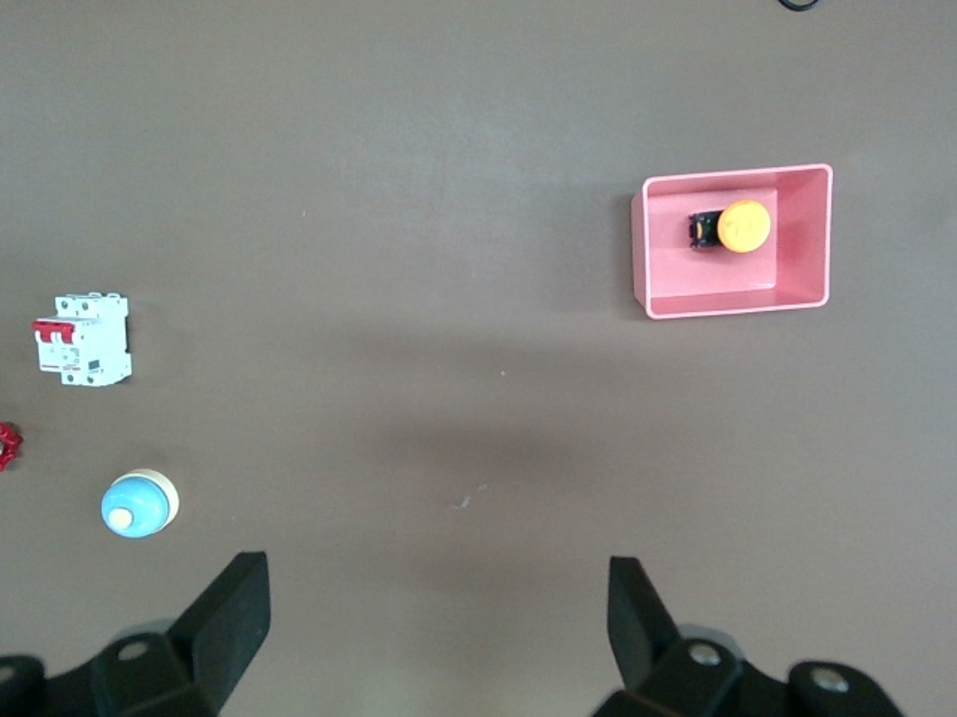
Q1. check: width of the yellow button < 6 cm? Return a boolean.
A1. True

